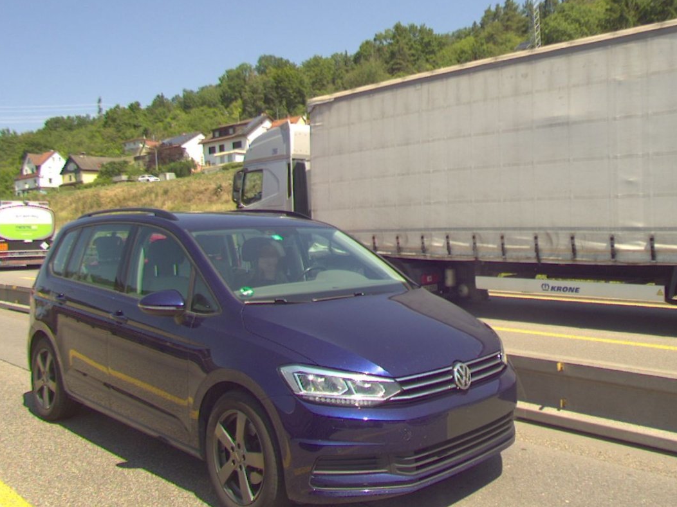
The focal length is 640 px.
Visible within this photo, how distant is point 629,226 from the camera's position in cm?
813

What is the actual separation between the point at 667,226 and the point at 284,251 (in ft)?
16.9

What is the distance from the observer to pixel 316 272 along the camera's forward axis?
5.33 metres

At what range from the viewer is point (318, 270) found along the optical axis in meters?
5.51

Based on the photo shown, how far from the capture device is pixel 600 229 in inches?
332

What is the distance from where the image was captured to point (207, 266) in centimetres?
603

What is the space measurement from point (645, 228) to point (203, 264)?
559 cm

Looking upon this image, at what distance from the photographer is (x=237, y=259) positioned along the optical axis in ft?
20.6

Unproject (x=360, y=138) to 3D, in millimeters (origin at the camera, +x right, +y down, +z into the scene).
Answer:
(420, -2091, 11943)

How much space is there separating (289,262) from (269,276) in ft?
1.30

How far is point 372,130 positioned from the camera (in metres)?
11.7

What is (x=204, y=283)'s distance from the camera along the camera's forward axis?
5.95 metres

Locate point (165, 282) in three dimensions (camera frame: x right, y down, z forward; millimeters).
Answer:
(-1141, 185, 4518)

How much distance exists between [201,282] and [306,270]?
1.06 metres

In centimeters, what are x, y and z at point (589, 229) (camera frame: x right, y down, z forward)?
(349, -33, 856)

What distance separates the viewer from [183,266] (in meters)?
6.22
